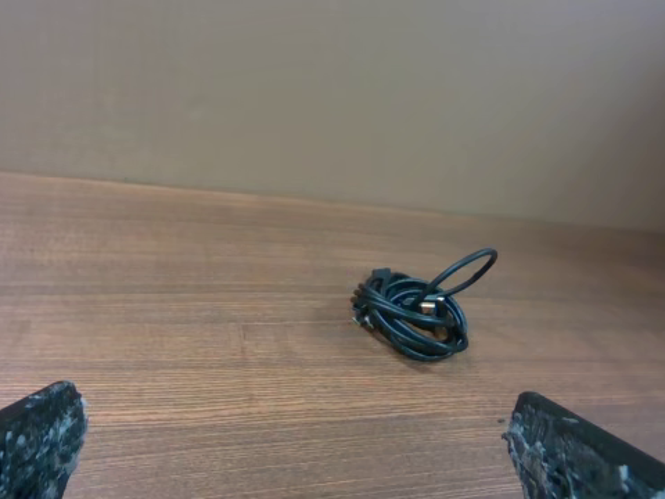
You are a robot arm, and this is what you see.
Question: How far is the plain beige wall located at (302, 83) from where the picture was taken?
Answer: 0.57 metres.

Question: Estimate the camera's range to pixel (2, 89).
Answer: 0.48 metres.

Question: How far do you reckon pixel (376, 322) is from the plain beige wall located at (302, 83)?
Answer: 0.34 metres.

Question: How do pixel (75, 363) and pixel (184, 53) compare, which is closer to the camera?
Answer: Pixel (75, 363).

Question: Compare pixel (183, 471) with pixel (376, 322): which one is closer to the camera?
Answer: Pixel (183, 471).

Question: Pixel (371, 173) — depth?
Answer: 0.67 metres.

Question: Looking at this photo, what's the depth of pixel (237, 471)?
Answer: 0.27 metres.

